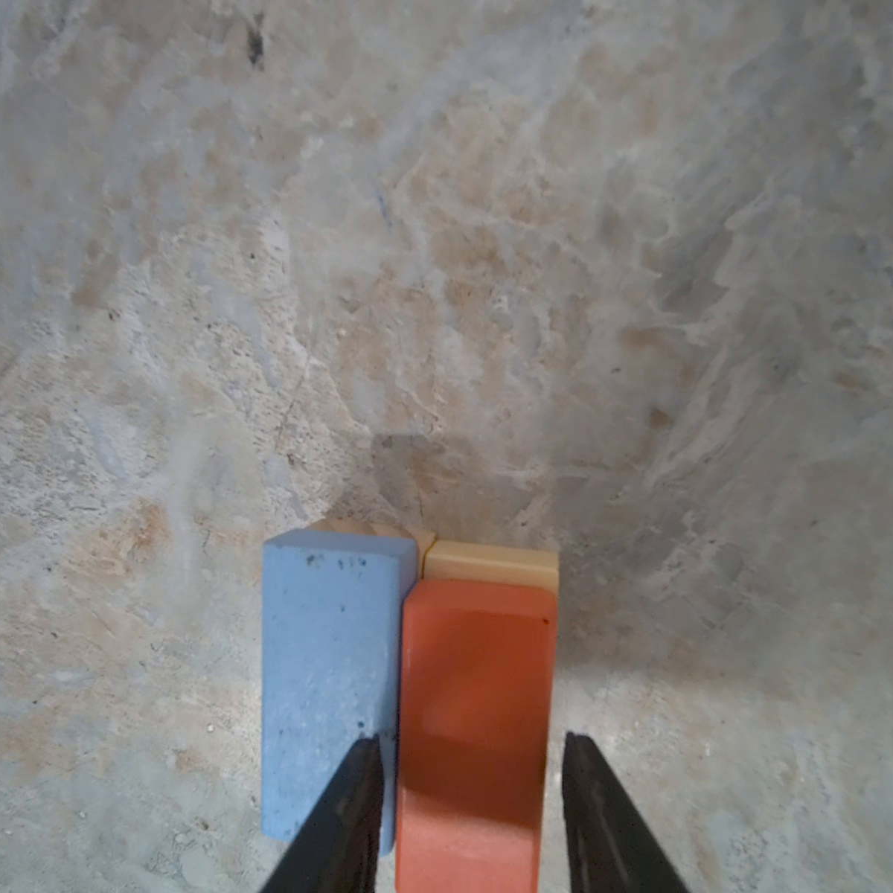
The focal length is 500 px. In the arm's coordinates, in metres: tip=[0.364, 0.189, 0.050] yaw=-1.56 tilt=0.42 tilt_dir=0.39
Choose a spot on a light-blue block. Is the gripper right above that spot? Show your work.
Light-blue block: at (340, 581)
Spot straight below the gripper: (469, 752)
Error right in the image ≈ -0.026 m
Error up in the image ≈ 0.031 m
Image right, in the arm's axes = (cos(yaw), sin(yaw)) = (cos(-1.56), sin(-1.56)) = (0.011, -1.000)
Image up, in the arm's axes = (-sin(yaw), cos(yaw)) = (1.000, 0.011)
Move = error right × image right + error up × image up = -0.026 × (0.011, -1.000) + 0.031 × (1.000, 0.011) = (0.031, 0.026) m
New position = tip + move = (0.364, 0.189) + (0.031, 0.026) = (0.395, 0.215) m
Distance to move = √(0.031² + 0.026²) = 0.040 m
Lined up (within 0.02 m)? 0.040 ≥ 0.02, so no
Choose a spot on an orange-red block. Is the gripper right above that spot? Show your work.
Orange-red block: at (478, 630)
Spot straight below the gripper: (469, 752)
Error right in the image ≈ 0.002 m
Error up in the image ≈ 0.023 m
Image right, in the arm's axes = (cos(yaw), sin(yaw)) = (cos(-1.56), sin(-1.56)) = (0.011, -1.000)
Image up, in the arm's axes = (-sin(yaw), cos(yaw)) = (1.000, 0.011)
Move = error right × image right + error up × image up = 0.002 × (0.011, -1.000) + 0.023 × (1.000, 0.011) = (0.023, -0.002) m
New position = tip + move = (0.364, 0.189) + (0.023, -0.002) = (0.387, 0.187) m
Distance to move = √(0.023² + (-0.002)²) = 0.023 m
Lined up (within 0.02 m)? 0.023 ≥ 0.02, so no
